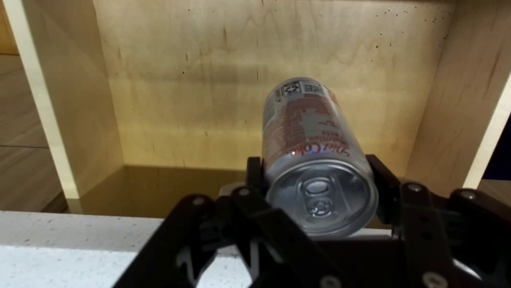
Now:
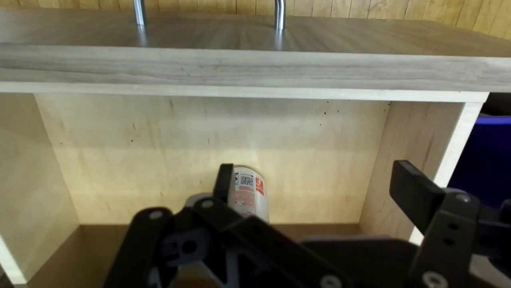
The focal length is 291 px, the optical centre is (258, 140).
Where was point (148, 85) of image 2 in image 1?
out of view
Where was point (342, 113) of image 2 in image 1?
[394, 47]
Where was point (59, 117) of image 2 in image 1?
[117, 45]
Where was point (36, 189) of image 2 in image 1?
[92, 111]
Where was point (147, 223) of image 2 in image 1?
on the gripper
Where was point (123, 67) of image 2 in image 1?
out of view
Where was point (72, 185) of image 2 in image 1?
[121, 121]
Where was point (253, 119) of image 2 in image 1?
[303, 51]
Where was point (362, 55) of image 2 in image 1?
out of view
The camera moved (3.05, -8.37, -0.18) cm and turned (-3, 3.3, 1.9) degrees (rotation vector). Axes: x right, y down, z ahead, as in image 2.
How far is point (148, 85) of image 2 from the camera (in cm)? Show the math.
Match in image 1: out of view, so can't triangulate
Depth ≈ 16.2 cm
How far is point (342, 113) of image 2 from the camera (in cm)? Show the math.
Match in image 1: (394, 47)
Lens distortion: small
With the camera's turn undone = (394, 47) rotated by (3, -3.3, -1.9) degrees = (373, 28)
Shift in y = 28 - 113 = -85 px
Pixels from centre = 28 - 140 = -112 px
Depth = (focal length * move down - pixels from centre * move ahead) / shift = (291 * (-8.37) - (-112) * (-0.18)) / (-85) = (-2435.67 - 20.16) / (-85) = -2455.83 / (-85) = 28.9 cm
